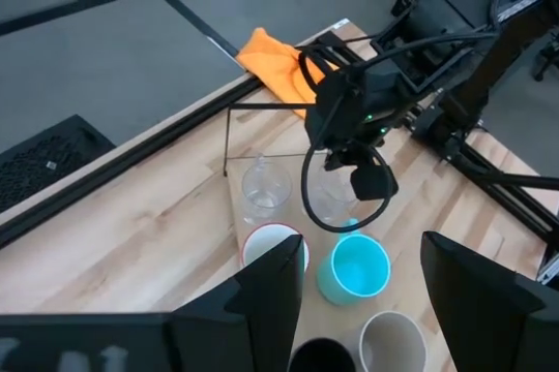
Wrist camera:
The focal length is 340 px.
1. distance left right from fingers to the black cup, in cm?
left 2.1 centimeters
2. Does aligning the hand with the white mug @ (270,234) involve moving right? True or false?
false
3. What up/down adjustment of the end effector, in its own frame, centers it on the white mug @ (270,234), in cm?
down 14.2 centimeters
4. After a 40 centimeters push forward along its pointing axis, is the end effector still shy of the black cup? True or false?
false
